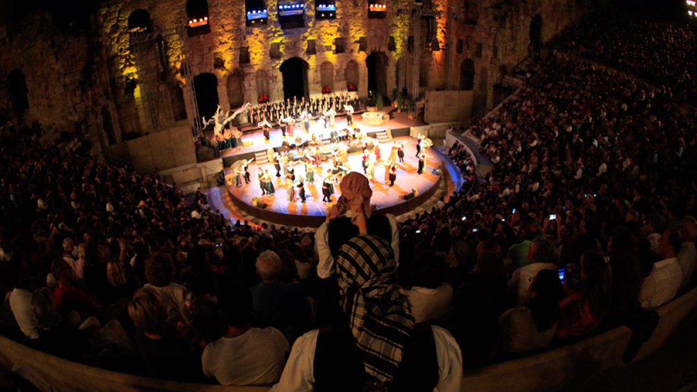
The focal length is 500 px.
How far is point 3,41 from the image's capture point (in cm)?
1607

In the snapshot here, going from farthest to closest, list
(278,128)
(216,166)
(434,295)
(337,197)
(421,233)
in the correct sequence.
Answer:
(278,128) > (216,166) > (337,197) > (421,233) > (434,295)

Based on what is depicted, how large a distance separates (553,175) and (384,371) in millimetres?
11604

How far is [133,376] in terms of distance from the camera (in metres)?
3.56

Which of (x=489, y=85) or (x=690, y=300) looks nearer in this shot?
(x=690, y=300)

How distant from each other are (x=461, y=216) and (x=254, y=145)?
557 inches

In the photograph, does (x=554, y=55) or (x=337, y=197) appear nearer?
(x=337, y=197)

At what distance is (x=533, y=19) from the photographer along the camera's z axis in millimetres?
26286

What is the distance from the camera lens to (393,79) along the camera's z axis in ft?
98.2

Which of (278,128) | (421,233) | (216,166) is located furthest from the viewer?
(278,128)

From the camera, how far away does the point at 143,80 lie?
880 inches

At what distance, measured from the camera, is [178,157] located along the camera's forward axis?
20.9 meters

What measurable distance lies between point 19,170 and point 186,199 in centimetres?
733

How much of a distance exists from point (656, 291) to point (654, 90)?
1475 centimetres

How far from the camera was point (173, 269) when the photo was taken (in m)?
4.86

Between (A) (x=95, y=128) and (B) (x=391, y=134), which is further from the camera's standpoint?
(B) (x=391, y=134)

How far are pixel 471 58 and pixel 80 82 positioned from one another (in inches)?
743

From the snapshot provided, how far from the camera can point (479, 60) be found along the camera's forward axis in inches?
1034

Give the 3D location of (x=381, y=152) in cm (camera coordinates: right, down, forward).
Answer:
(145, -191, 2214)

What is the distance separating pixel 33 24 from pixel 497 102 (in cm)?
1982

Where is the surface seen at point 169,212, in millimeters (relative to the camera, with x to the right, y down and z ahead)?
(-5026, 452, 14008)

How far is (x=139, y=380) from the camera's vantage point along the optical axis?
353 centimetres

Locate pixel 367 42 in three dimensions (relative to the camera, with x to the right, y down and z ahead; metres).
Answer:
(1.12, -8.80, 28.69)
